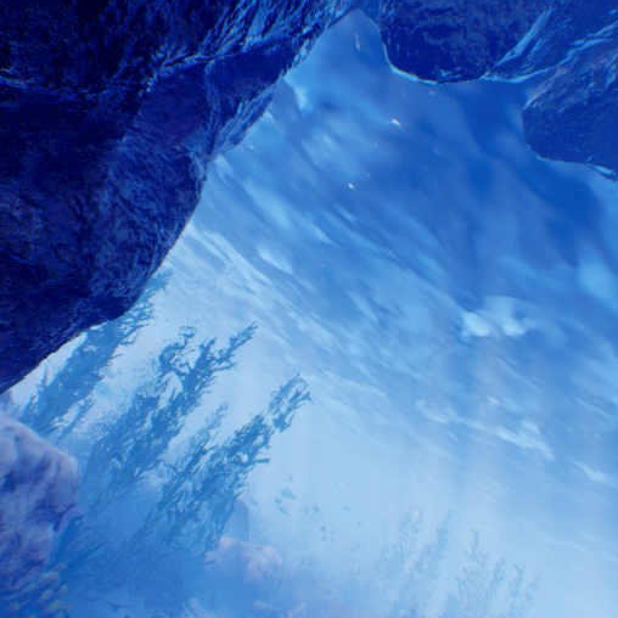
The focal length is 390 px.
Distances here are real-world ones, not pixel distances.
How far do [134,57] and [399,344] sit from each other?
59.3 ft

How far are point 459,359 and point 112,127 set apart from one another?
16.9 metres

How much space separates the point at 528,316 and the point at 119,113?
13.0 meters

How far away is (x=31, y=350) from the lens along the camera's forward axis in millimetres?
3838

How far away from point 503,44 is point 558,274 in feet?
24.2

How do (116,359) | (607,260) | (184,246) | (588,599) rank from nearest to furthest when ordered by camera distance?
(607,260) → (184,246) → (116,359) → (588,599)

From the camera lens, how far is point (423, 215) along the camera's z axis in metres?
11.7

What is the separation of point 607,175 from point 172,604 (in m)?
14.1

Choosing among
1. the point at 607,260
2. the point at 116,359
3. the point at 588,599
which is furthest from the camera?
the point at 588,599

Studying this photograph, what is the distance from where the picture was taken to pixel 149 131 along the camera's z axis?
13.5 ft

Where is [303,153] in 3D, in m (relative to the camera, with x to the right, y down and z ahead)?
(-0.17, -4.83, 12.46)

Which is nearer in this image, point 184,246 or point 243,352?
point 184,246

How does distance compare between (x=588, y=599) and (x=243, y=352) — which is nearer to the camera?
(x=243, y=352)

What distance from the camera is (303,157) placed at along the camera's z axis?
1259 centimetres

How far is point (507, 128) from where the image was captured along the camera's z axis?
842 centimetres

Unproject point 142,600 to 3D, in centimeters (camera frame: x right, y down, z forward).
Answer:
(-435, 766, 987)

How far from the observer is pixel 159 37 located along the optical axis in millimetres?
2664

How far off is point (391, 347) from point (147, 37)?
61.6 feet

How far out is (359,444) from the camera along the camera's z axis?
4786cm

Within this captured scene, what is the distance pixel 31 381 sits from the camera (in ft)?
87.3

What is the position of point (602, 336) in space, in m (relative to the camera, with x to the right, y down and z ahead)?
(8.76, 0.84, 11.52)

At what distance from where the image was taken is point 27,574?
5564 millimetres
